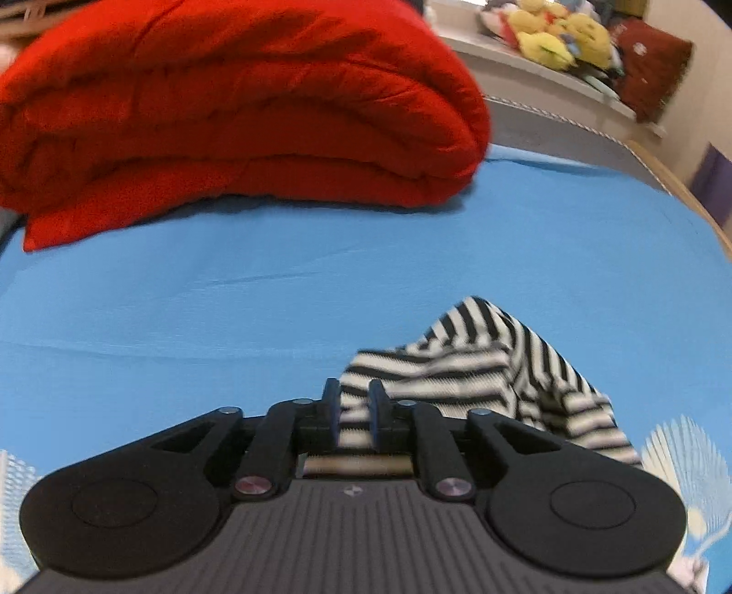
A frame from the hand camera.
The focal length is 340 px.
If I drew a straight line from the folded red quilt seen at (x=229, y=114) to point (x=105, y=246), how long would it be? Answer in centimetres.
Around 20.1 centimetres, point to point.
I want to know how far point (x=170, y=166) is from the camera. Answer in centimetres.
Depth: 26.2 centimetres.
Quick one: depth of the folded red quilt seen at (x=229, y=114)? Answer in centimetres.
Its depth is about 22.3 centimetres.
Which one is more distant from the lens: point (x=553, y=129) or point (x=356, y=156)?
Point (x=553, y=129).
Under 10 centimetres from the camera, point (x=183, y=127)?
no
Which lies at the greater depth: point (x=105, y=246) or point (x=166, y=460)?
Point (x=105, y=246) is the farther one.
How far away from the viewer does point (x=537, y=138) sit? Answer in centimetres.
It's 56.7 centimetres away.
